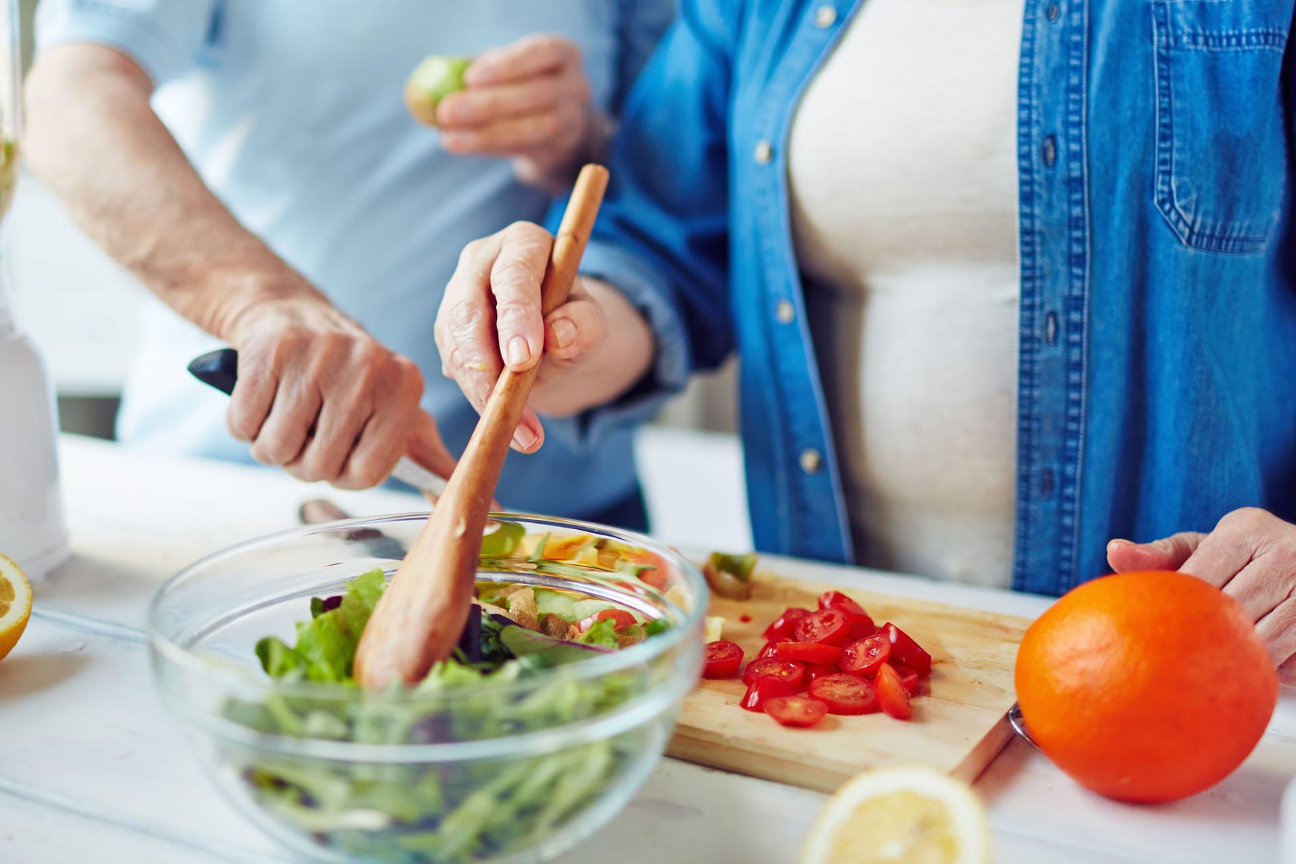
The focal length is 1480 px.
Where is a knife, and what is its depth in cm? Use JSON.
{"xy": [226, 383], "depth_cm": 83.8}
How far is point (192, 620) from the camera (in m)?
0.672
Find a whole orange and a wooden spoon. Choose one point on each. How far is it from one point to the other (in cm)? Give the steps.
Whole orange: pixel (1146, 686), depth ~ 60.6 cm
Wooden spoon: pixel (464, 499), depth ~ 66.2 cm
Gap in the image plane ~ 29.6 cm
Depth gap = 66.2 - 60.6 = 5.6 cm
Straight-line distance = sqrt(gap in the image plane**2 + depth gap**2) = sqrt(29.6**2 + 5.6**2) = 30.1 cm
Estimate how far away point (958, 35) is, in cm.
94.6
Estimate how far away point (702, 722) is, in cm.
69.2
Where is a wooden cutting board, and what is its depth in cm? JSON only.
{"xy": [871, 737], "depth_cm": 68.1}
